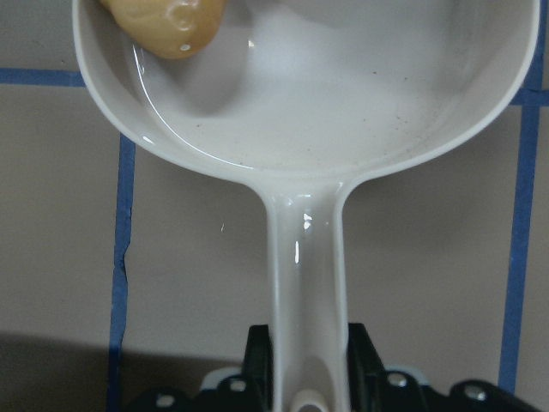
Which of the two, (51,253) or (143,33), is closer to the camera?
(143,33)

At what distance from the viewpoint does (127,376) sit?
253mm

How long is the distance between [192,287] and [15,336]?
0.123 metres

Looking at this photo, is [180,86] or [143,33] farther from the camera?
[180,86]

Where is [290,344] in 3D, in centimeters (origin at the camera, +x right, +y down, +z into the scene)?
(0.5, 5.1, 14.6)

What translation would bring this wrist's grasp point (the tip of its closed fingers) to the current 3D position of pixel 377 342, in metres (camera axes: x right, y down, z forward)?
(0.050, 0.025, 0.081)

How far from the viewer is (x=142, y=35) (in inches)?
7.74

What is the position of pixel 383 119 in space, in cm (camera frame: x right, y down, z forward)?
(6.0, -4.8, 22.3)

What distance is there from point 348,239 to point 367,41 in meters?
0.115

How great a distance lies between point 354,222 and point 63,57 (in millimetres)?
209

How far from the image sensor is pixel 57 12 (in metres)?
0.251

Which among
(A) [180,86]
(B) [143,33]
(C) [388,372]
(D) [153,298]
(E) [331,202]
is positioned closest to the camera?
(C) [388,372]

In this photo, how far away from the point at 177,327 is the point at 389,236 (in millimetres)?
143

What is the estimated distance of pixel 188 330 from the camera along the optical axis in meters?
0.250

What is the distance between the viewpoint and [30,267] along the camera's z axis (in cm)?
25.7

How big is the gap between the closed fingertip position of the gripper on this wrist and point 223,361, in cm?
10.7

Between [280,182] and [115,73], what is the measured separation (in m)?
0.108

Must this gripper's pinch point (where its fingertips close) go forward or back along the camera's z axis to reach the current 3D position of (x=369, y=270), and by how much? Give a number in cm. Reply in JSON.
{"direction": "forward", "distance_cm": 8.1}

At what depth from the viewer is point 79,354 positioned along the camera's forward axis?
0.256 meters

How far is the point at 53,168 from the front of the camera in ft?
0.832

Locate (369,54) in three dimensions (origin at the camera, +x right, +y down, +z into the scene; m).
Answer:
(0.053, -0.086, 0.226)

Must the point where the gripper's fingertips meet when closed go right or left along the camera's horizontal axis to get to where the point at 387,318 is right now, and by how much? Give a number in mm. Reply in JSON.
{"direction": "right", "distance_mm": 55}

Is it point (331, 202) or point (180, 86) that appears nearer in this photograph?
point (331, 202)

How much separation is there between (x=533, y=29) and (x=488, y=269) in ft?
0.429

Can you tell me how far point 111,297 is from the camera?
0.831 ft

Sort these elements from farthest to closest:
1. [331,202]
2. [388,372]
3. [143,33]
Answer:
[143,33], [331,202], [388,372]

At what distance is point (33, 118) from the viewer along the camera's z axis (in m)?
0.254
